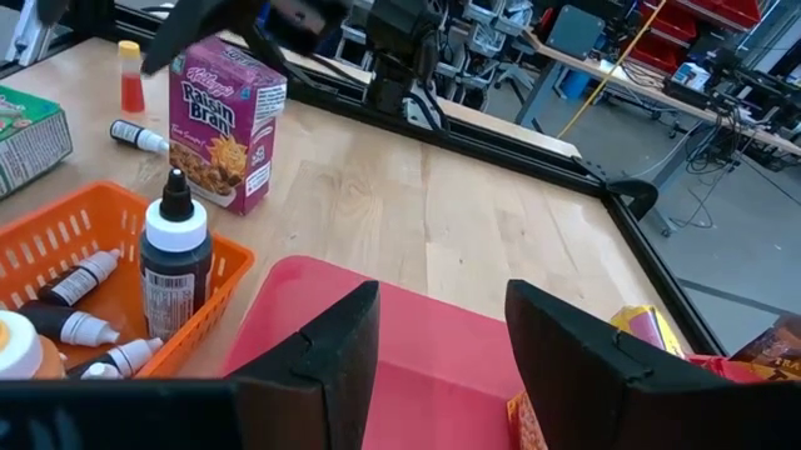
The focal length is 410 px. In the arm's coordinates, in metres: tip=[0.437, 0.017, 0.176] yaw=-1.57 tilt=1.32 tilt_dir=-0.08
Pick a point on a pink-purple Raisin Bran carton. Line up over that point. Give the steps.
Pink-purple Raisin Bran carton: pixel (227, 88)
Where the gripper would land: below the picture
Error right in the picture ≈ -0.125 m
Error up in the picture ≈ 0.202 m
Picture right, in the arm's axes = (cos(yaw), sin(yaw)) = (cos(-1.57), sin(-1.57)) = (0.001, -1.000)
Picture up, in the arm's axes = (-sin(yaw), cos(yaw)) = (1.000, 0.001)
Move = error right * picture right + error up * picture up = -0.125 * (0.001, -1.000) + 0.202 * (1.000, 0.001) = (0.202, 0.125) m
Goal = tip + move = (0.437, 0.017) + (0.202, 0.125) = (0.639, 0.142) m
Distance to move = sqrt(0.202^2 + 0.125^2) = 0.238 m
Already lined up (within 0.02 m)? 0.238 >= 0.02, so no
